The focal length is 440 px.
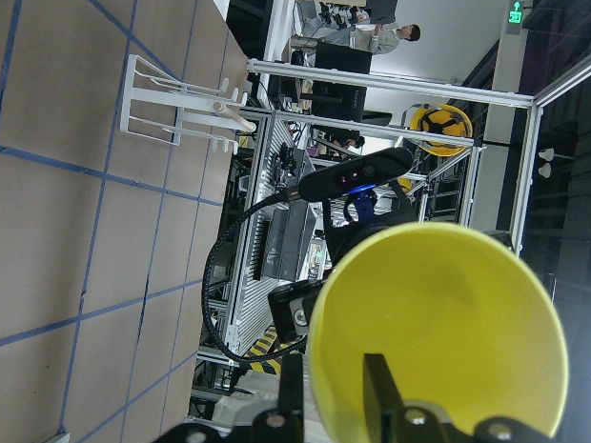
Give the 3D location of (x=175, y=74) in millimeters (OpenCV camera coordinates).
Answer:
(-253, -310, 938)

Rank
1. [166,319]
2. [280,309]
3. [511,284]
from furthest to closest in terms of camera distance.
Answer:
[166,319], [280,309], [511,284]

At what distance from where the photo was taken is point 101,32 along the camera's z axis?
0.663m

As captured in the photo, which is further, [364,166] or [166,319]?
[166,319]

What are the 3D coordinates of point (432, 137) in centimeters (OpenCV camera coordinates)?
(58.9, -36.2, 190.1)

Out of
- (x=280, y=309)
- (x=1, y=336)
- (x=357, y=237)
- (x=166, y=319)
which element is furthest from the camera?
(x=166, y=319)

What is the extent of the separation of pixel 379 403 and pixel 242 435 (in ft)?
0.128

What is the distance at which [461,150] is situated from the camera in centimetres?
207.5

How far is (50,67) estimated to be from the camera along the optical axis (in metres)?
0.571

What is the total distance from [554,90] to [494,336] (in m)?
1.218

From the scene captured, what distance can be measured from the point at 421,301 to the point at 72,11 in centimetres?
62.4

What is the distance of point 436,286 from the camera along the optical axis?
0.180 meters

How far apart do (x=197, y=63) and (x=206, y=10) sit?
0.407 feet

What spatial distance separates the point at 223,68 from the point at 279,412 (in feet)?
3.995

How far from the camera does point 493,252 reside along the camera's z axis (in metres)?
0.157

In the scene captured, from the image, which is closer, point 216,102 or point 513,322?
point 513,322

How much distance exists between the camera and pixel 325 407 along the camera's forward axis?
14.6 cm

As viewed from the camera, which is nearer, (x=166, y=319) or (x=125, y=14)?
(x=125, y=14)

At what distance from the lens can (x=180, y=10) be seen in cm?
90.7

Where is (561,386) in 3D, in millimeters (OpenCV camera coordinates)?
(86, 54, 142)

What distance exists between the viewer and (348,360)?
175 mm

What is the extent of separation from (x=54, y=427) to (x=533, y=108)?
137.4 cm

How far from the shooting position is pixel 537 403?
14.8 cm
